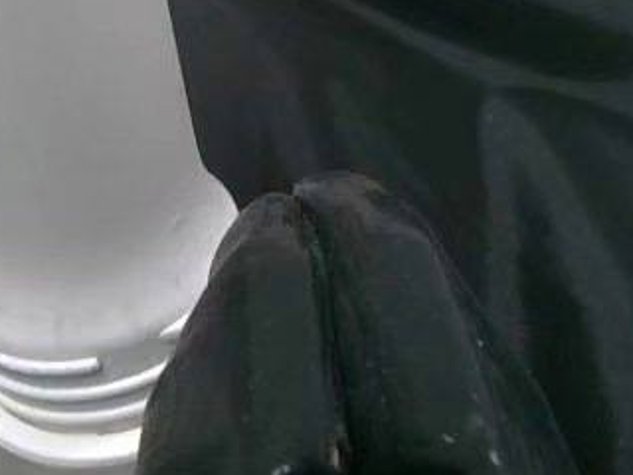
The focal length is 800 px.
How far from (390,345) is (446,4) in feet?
0.861

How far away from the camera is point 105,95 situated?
0.348 feet

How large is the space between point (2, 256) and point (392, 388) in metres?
0.080

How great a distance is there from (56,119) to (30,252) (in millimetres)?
24

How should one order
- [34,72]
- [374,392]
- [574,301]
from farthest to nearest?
1. [574,301]
2. [34,72]
3. [374,392]

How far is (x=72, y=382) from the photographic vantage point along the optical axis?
0.414ft

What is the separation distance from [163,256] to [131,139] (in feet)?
0.069

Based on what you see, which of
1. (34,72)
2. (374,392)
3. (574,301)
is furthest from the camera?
(574,301)

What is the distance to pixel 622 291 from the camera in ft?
0.591

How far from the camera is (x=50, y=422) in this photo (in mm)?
129

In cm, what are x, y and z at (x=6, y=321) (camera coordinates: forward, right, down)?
(12.5, -4.9, 1.3)

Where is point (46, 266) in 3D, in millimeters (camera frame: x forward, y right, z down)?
(119, -41, 4)

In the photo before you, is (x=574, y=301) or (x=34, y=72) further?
(x=574, y=301)

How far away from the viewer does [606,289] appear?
7.13 inches

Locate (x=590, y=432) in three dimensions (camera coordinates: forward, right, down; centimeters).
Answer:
(15.4, 4.9, 3.4)

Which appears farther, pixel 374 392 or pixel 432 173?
pixel 432 173

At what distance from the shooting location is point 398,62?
272mm

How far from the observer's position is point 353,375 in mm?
63

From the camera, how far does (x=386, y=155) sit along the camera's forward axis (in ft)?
0.762

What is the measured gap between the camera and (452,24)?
0.289 meters

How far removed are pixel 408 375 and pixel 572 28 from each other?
0.822 ft

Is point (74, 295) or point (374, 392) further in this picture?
point (74, 295)

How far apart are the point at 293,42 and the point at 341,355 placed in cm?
23.9
